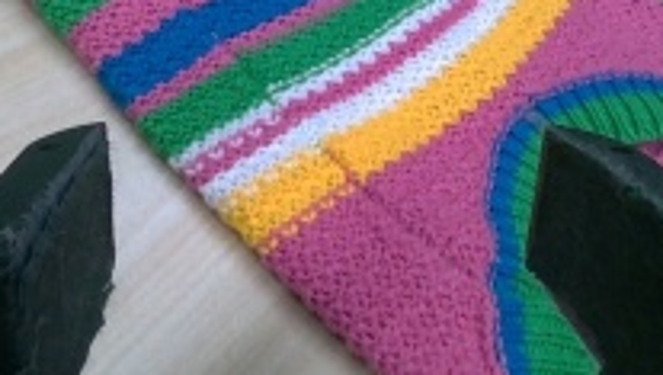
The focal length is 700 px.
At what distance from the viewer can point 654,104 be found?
0.685ft

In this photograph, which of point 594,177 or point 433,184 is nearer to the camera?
point 594,177

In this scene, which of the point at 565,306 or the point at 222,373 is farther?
the point at 222,373

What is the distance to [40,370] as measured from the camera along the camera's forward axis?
0.073 meters

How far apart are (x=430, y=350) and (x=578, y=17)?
0.123 m

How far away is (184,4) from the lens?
0.186 metres

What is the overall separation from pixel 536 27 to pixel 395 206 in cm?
8.4

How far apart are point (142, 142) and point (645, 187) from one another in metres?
0.123

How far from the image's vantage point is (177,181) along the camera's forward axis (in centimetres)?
17.0

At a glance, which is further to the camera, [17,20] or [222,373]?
[17,20]

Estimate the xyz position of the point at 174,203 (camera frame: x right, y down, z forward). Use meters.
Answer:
(-0.038, 0.004, 0.167)

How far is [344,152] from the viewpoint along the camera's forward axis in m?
0.176

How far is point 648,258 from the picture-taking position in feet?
0.269

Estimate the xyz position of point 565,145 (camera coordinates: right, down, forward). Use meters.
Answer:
(0.031, -0.006, 0.098)

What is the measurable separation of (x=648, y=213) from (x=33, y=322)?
2.68 inches

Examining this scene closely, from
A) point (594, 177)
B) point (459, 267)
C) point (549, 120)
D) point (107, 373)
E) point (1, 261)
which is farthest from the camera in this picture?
point (549, 120)

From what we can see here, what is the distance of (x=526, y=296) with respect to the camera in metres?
0.169

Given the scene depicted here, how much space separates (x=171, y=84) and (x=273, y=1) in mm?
42

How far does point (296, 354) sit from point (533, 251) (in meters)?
0.067

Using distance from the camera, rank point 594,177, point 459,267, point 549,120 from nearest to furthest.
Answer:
point 594,177 → point 459,267 → point 549,120

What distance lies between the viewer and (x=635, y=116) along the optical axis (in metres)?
0.206

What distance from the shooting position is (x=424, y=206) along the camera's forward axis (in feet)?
0.568

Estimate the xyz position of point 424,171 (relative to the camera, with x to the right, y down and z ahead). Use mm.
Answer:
(23, -4, 181)
